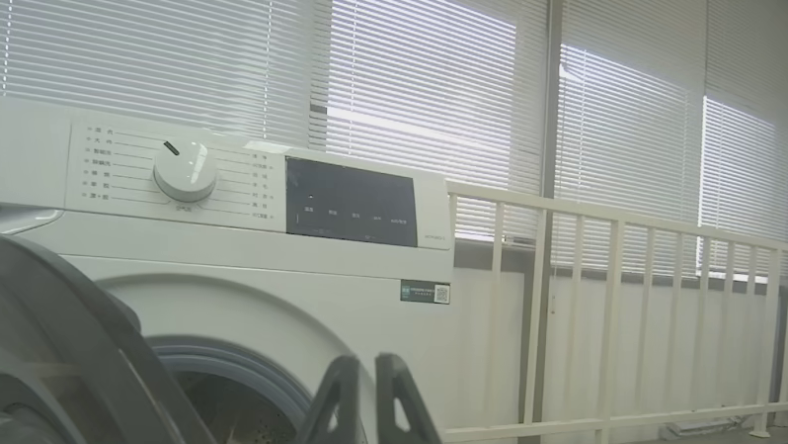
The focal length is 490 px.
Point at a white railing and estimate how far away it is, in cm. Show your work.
Location: (633, 376)
Opposite edges: (622, 429), (646, 217)
Size in pixels = sqrt((646 - 622)**2 + (429 - 217)**2) = 213 px
Actual size ~ 71.2 cm
Distance from the camera = focal length * actual size / size in pixels = 490 * 71.2 / 213 = 163.8 cm
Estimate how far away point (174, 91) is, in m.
1.30
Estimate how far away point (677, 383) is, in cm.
172.3
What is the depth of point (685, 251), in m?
1.73
